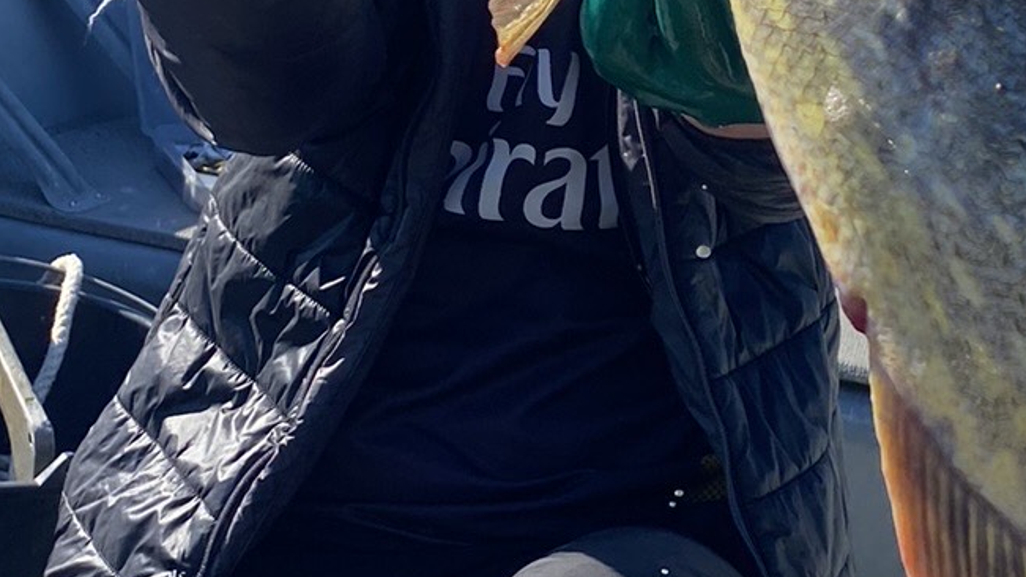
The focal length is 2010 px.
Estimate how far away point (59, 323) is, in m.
3.690
